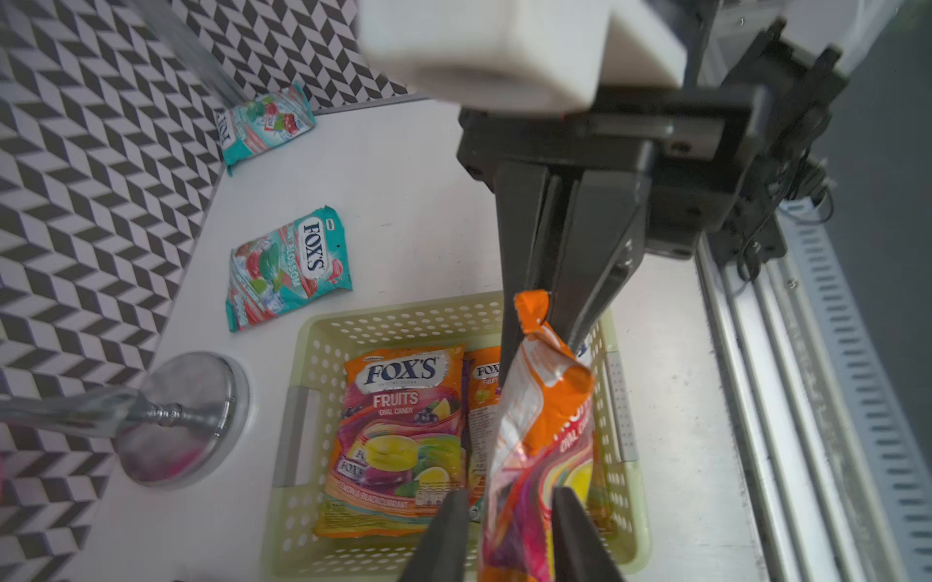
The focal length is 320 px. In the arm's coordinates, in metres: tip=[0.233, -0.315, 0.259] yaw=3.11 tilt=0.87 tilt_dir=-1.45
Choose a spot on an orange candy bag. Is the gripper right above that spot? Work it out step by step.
Orange candy bag: at (534, 418)
Going straight down, the gripper lands at: (493, 494)
Error right in the image ~ 0.013 m
Error up in the image ~ 0.019 m
Image right, in the arm's axes = (cos(yaw), sin(yaw)) = (cos(3.11), sin(3.11)) = (-1.000, 0.032)
Image up, in the arm's axes = (-sin(yaw), cos(yaw)) = (-0.032, -1.000)
Move = error right * image right + error up * image up = 0.013 * (-1.000, 0.032) + 0.019 * (-0.032, -1.000) = (-0.014, -0.019) m
Goal = tip + move = (0.233, -0.315) + (-0.014, -0.019) = (0.219, -0.334) m
Length of the move = sqrt((-0.014)**2 + (-0.019)**2) = 0.024 m
Lined up (within 0.02 m)? 0.024 >= 0.02, so no
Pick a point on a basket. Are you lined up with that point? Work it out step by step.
Basket: at (398, 433)
Going straight down, the gripper lands at: (493, 494)
Error right in the image ~ -0.126 m
Error up in the image ~ 0.027 m
Image right, in the arm's axes = (cos(yaw), sin(yaw)) = (cos(3.11), sin(3.11)) = (-1.000, 0.032)
Image up, in the arm's axes = (-sin(yaw), cos(yaw)) = (-0.032, -1.000)
Move = error right * image right + error up * image up = -0.126 * (-1.000, 0.032) + 0.027 * (-0.032, -1.000) = (0.125, -0.031) m
Goal = tip + move = (0.233, -0.315) + (0.125, -0.031) = (0.358, -0.346) m
Length of the move = sqrt(0.125**2 + (-0.031)**2) = 0.129 m
Lined up (within 0.02 m)? 0.129 >= 0.02, so no
